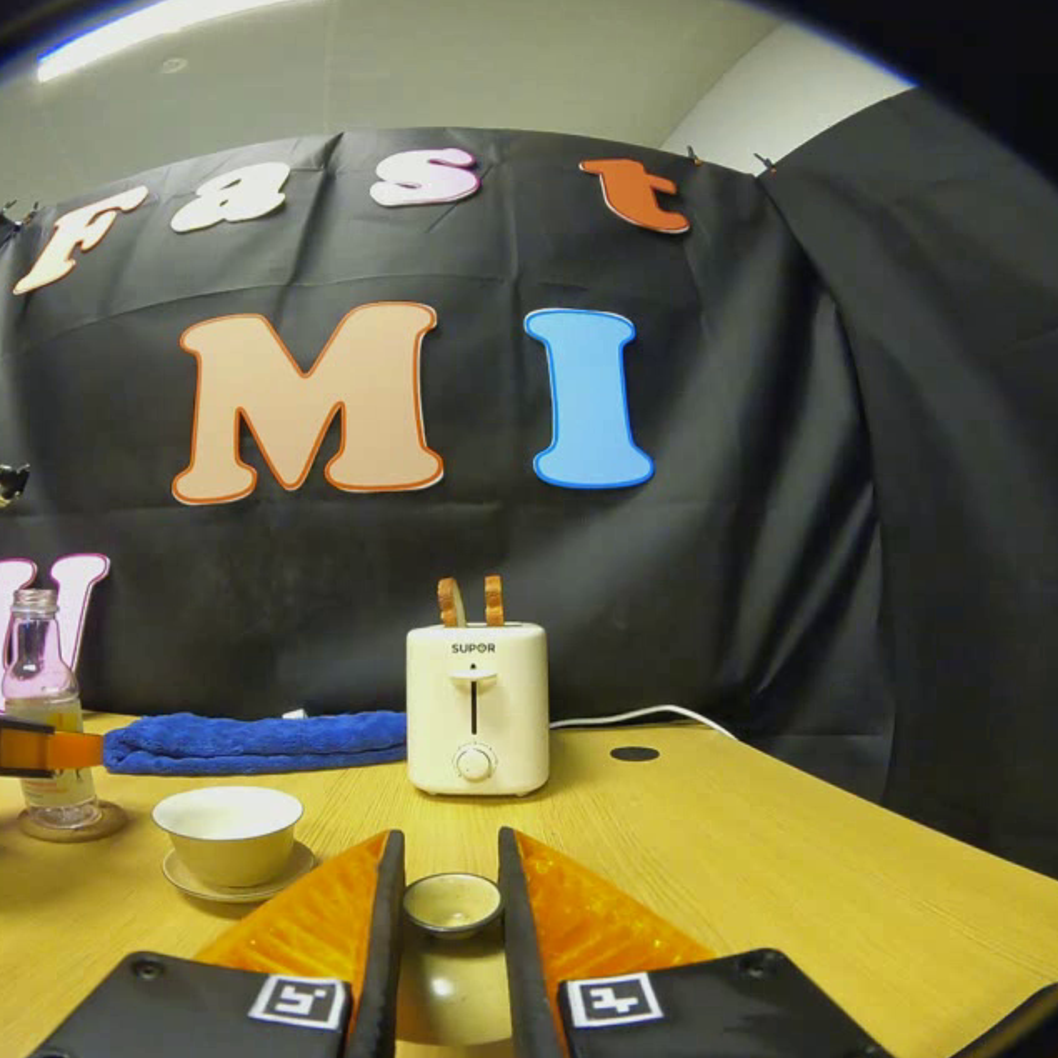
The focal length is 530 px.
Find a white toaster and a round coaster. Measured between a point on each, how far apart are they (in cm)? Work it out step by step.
White toaster: at (475, 665), depth: about 45.0 cm
Round coaster: at (112, 820), depth: about 33.2 cm
Gap in the image plane: about 32.4 cm
Depth gap = 45.0 - 33.2 = 11.8 cm
Total distance = sqrt(gap in the image plane^2 + depth gap^2) = sqrt(32.4^2 + 11.8^2) = 34.5 cm
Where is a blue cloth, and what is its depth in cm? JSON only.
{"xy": [170, 745], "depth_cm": 50.2}
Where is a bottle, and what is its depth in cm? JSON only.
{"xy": [37, 673], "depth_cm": 29.9}
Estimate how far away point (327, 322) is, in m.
0.69
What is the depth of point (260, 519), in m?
0.70
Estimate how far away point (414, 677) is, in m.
0.48
